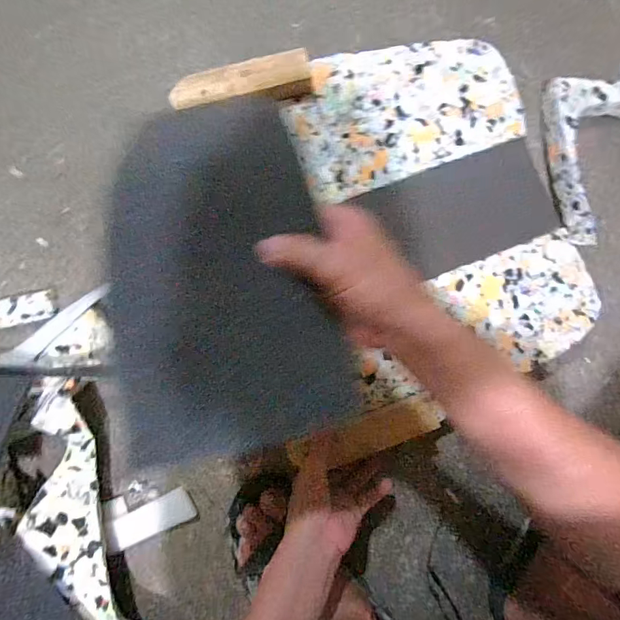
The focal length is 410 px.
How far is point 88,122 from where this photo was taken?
553mm

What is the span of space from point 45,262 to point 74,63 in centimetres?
27.7

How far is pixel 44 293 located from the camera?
1.666 feet

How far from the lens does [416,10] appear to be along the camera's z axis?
1.978 feet

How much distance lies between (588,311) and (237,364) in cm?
45.2

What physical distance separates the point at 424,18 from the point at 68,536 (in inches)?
31.94

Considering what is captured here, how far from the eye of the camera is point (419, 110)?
52.9 cm

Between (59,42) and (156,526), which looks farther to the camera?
(59,42)

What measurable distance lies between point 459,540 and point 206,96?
63.3 centimetres

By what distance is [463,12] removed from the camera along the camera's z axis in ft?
1.998

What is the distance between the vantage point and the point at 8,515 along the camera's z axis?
17.64 inches

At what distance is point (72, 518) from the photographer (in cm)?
43.9

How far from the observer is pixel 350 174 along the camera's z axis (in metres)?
0.512

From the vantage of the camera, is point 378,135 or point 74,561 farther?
point 378,135

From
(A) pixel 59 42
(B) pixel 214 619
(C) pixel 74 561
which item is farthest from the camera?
(A) pixel 59 42

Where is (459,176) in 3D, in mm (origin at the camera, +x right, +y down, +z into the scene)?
(191, -171, 522)

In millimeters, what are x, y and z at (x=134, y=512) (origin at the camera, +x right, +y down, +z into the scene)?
(-214, 247, 497)

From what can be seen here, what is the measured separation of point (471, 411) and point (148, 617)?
484 mm

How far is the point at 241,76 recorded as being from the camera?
0.488 meters

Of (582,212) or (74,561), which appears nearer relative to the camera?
(74,561)

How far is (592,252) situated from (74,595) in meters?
0.766

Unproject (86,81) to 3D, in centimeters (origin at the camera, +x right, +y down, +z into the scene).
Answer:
(-30.1, -30.8, 55.6)

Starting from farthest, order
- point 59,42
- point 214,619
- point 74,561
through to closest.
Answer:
point 59,42, point 214,619, point 74,561
